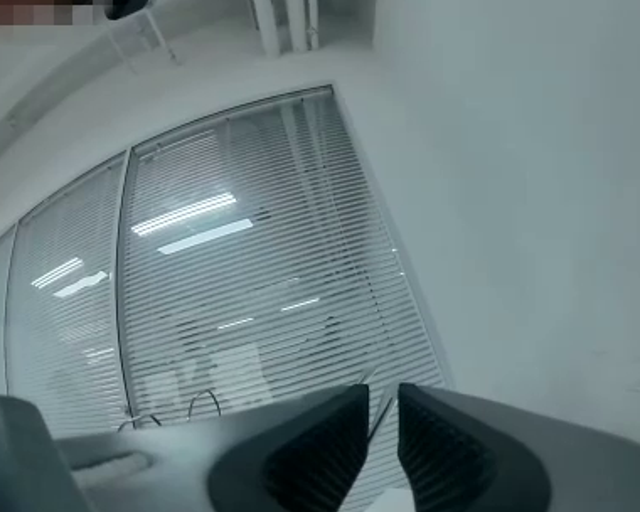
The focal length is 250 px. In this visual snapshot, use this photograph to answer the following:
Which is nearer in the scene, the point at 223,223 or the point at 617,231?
the point at 617,231

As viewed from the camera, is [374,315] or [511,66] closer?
[511,66]

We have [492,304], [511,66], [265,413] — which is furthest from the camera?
[492,304]

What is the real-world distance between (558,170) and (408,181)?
1.632 ft

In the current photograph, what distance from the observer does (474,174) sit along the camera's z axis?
0.589m

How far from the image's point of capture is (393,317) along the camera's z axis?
0.692 metres

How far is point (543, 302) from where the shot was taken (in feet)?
1.374

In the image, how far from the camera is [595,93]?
199 millimetres

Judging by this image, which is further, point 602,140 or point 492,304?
point 492,304

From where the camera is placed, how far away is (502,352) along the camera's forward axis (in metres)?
0.555

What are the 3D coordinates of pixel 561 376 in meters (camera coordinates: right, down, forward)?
(0.532, 0.284, 0.379)

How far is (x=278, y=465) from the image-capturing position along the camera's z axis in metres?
0.052

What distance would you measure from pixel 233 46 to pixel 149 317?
1.545 meters

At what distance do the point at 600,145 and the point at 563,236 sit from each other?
0.610 feet

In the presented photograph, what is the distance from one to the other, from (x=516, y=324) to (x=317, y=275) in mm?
587

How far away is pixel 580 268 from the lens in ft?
1.021

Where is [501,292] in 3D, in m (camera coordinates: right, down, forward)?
(0.480, 0.099, 0.565)

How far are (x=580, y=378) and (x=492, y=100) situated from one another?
0.662 m

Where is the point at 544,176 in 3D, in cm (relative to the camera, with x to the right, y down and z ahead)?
(42.1, -16.1, 35.4)

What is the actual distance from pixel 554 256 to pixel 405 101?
0.819 m

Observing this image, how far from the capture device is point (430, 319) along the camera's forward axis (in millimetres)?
636

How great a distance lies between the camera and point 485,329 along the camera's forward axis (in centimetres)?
58.9

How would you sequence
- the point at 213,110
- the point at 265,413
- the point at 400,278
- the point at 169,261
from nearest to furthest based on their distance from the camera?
the point at 265,413 < the point at 400,278 < the point at 169,261 < the point at 213,110
